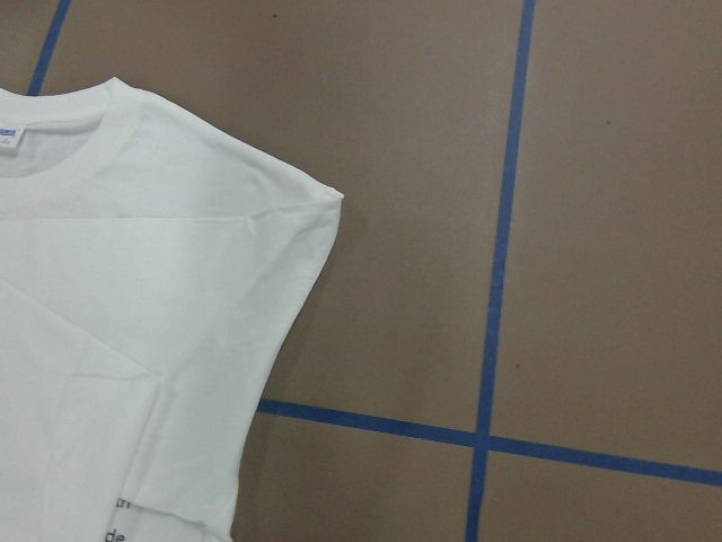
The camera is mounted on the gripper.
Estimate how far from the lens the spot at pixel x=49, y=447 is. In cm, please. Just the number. 36.4
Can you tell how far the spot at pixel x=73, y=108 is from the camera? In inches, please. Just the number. 16.9
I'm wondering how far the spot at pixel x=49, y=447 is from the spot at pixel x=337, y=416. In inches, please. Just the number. 8.0
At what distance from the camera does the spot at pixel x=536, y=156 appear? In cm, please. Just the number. 42.1
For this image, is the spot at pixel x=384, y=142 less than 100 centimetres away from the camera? yes
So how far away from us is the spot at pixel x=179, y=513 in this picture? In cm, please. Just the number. 35.3
